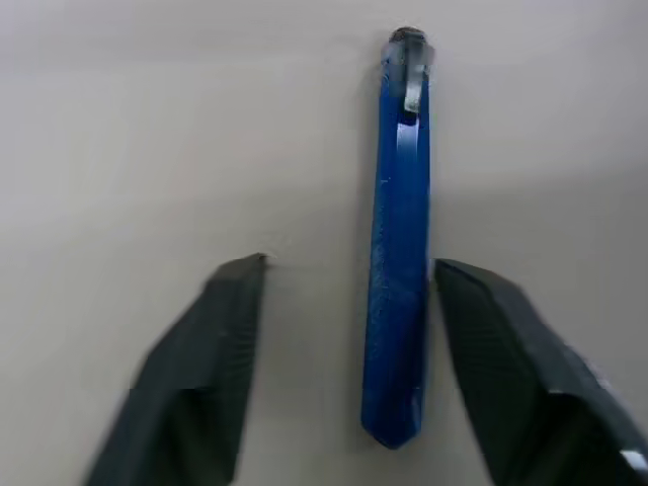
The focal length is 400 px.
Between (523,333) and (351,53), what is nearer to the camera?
(523,333)

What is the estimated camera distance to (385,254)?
95 mm

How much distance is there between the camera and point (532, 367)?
0.201ft

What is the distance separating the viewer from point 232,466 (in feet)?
0.232

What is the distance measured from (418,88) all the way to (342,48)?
0.096 feet

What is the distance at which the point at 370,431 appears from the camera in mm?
86

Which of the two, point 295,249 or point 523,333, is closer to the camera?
point 523,333

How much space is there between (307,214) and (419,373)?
48 mm

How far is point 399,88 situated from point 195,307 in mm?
75

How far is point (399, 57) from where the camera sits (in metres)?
0.109

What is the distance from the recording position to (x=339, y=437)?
89mm

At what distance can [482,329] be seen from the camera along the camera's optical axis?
0.075 m

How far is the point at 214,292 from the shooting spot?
0.249 ft

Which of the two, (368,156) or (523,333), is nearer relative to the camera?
(523,333)

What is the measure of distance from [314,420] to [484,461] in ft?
0.118

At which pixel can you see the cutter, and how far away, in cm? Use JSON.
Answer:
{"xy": [397, 253], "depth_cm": 9.5}

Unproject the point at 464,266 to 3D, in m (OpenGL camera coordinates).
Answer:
(0.032, -0.005, -0.091)

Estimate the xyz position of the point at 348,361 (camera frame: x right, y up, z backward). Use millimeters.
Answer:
(6, -28, -94)
